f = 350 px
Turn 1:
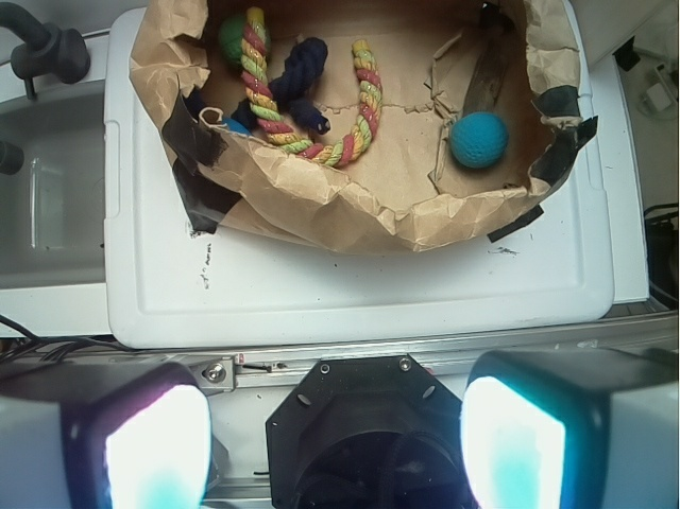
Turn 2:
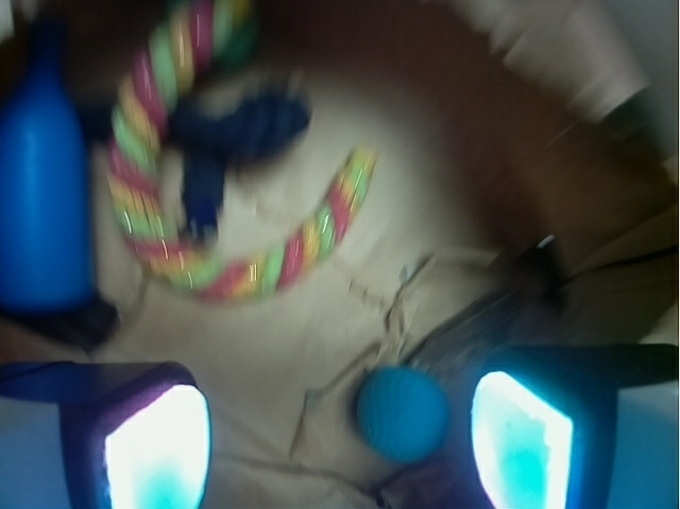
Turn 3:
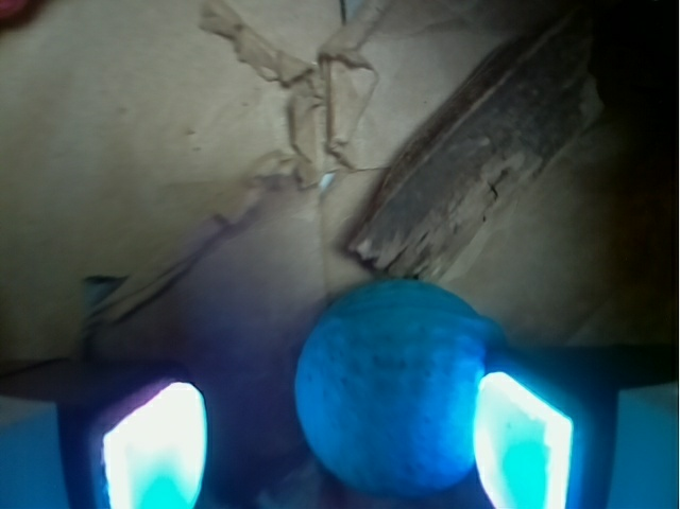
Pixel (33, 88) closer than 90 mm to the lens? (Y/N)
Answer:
Y
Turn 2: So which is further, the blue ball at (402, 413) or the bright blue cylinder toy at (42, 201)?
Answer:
The blue ball
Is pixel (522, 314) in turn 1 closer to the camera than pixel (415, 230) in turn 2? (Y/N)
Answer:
N
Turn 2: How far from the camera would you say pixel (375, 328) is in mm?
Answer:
176 mm
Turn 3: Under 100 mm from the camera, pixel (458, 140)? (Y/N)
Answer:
Y
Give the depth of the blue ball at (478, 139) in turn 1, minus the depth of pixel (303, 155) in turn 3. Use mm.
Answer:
179 mm
